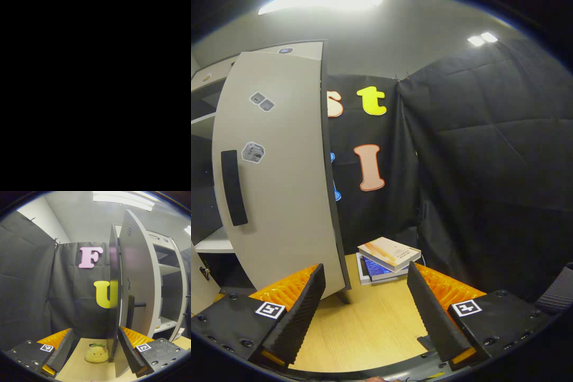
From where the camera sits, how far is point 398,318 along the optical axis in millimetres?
396

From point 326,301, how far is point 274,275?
0.918ft

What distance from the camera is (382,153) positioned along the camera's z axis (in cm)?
101.5

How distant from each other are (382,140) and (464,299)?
3.414 feet

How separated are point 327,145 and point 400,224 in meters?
0.805

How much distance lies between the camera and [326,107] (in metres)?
0.355

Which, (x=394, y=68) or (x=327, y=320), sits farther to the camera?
(x=394, y=68)

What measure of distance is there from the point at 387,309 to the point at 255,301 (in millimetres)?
554

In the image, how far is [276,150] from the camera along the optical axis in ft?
0.991

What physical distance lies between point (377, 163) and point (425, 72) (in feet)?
2.531

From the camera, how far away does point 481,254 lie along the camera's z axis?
660 mm

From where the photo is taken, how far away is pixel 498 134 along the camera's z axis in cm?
53.6

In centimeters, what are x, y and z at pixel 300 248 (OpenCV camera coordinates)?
(-19.4, 15.8, 35.3)

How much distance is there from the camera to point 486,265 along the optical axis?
0.626m

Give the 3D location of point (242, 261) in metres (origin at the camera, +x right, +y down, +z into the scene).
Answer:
(-0.324, 0.189, 0.263)

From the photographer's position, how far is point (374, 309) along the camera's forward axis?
1.445 feet

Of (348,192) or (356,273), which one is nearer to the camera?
(356,273)

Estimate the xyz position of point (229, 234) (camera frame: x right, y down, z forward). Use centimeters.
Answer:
(-33.1, 10.9, 24.6)

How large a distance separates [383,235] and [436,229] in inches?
12.99

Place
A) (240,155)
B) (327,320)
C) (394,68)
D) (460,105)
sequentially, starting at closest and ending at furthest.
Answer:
1. (240,155)
2. (327,320)
3. (460,105)
4. (394,68)

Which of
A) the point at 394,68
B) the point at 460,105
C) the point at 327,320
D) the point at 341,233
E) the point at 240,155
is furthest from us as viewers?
the point at 394,68

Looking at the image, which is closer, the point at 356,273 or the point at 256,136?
the point at 256,136

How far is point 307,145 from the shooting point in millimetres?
342
